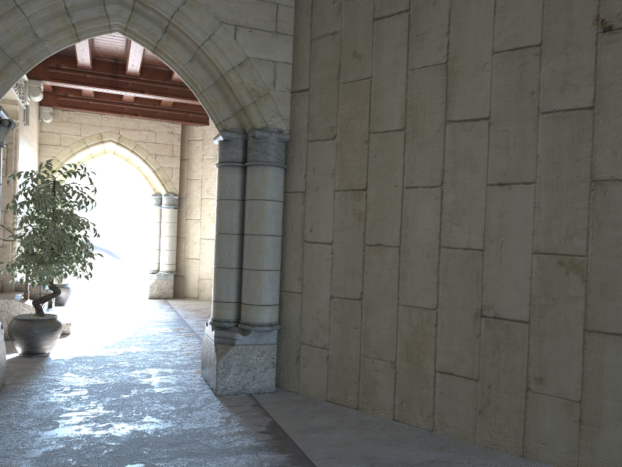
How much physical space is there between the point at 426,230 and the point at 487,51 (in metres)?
0.98

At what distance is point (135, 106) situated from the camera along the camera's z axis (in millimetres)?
8608

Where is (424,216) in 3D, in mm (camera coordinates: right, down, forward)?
(640, -238, 3024)

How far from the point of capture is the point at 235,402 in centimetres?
338

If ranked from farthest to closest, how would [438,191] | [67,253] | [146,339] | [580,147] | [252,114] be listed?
[146,339] > [67,253] > [252,114] > [438,191] > [580,147]

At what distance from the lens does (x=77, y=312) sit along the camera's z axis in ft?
23.1

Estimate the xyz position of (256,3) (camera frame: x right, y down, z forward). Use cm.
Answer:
(-35, -166, 351)

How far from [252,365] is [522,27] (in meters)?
2.51

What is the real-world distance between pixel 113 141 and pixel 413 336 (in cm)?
711

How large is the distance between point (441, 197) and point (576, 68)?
2.89 ft

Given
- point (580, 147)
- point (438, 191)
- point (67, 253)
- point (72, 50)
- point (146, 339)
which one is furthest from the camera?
point (72, 50)

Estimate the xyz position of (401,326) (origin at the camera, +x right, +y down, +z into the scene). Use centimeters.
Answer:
(52, 39, 312)

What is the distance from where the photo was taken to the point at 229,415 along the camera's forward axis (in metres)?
3.12

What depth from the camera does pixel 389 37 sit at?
10.5 ft

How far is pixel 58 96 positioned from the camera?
8.20m

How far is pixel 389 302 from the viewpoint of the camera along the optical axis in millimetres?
3169

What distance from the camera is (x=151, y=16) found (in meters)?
3.37

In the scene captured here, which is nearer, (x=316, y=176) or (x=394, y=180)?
(x=394, y=180)

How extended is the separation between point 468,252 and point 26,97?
603 centimetres

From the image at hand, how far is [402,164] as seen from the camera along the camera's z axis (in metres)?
3.12

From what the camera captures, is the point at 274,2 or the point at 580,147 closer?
the point at 580,147

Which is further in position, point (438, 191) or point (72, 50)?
point (72, 50)

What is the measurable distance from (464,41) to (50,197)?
3232 mm
